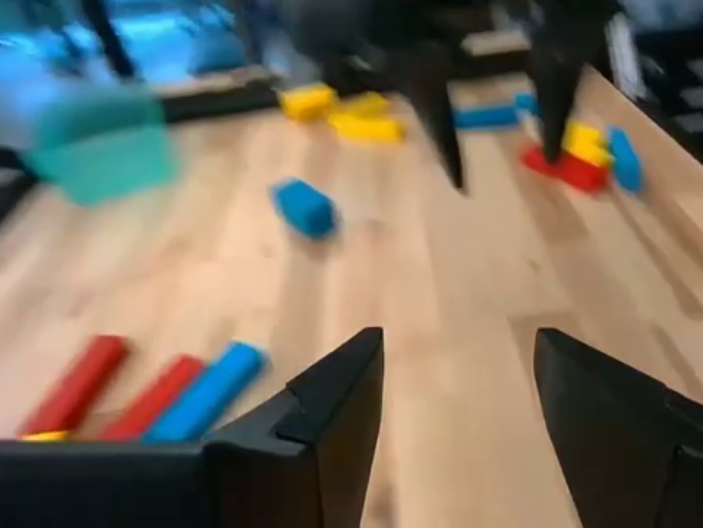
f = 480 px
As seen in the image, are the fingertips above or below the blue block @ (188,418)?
In the image, the fingertips are above the blue block @ (188,418).
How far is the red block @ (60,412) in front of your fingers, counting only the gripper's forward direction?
About 6.0 inches, forward only.
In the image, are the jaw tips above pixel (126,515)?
Yes.
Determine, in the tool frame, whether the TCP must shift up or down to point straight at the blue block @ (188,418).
Move the gripper down.
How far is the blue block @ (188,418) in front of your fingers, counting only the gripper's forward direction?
About 5.5 inches, forward only.
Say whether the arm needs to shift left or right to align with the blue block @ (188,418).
For the blue block @ (188,418), it's left.
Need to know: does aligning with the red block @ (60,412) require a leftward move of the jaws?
yes
